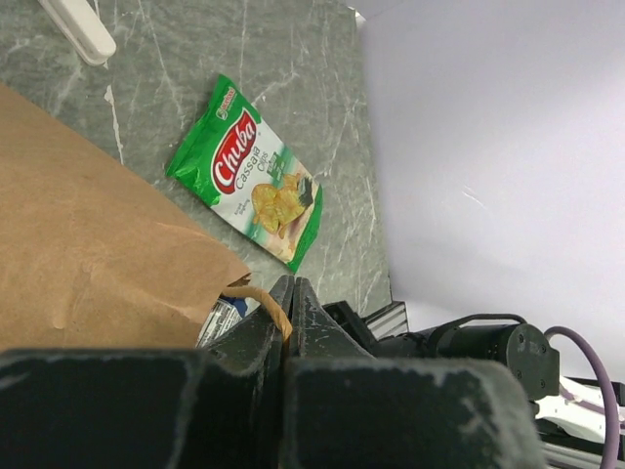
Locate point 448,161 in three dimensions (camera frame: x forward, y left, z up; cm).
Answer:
(85.3, -30.7, 16.9)

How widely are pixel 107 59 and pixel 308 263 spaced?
43.9 centimetres

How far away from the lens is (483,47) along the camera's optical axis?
2.548ft

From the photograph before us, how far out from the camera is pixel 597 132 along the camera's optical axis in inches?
26.60

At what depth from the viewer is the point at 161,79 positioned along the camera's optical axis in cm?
51.2

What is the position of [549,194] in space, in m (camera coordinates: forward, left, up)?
(0.737, -0.463, 0.082)

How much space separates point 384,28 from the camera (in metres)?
0.910

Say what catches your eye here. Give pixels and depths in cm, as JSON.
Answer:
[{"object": "worktop", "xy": [293, 59], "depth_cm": 71.7}]

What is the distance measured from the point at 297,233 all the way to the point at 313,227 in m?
0.049

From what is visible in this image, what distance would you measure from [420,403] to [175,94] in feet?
1.876

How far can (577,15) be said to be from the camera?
0.674m

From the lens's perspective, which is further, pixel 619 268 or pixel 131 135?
pixel 619 268

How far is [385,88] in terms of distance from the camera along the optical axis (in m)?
0.927

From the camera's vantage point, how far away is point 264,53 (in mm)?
660

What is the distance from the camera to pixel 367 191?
0.888m

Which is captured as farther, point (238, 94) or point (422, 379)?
point (238, 94)

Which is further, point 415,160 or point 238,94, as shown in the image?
point 415,160

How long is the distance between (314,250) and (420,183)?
1.111 feet
